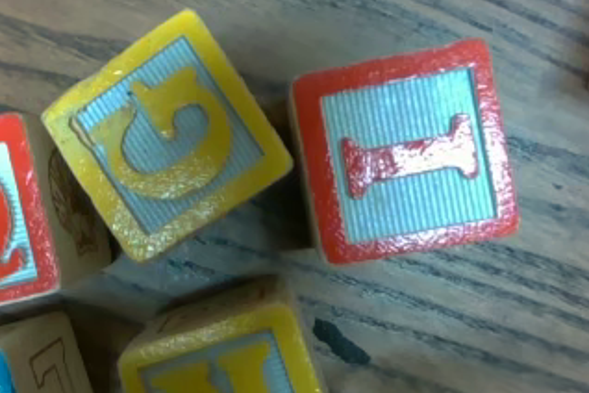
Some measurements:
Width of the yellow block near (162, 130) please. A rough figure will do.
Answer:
0.03 m
